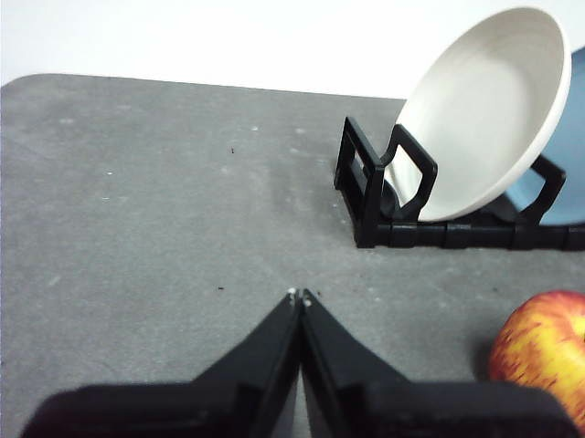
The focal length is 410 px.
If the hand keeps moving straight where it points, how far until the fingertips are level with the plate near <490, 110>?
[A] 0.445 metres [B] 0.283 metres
[B] 0.283 metres
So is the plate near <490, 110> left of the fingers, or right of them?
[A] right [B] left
[A] right
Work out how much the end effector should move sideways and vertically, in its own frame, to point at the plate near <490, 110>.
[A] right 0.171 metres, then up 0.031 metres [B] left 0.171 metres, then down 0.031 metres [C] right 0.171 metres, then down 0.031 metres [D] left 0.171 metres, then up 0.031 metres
[A] right 0.171 metres, then up 0.031 metres
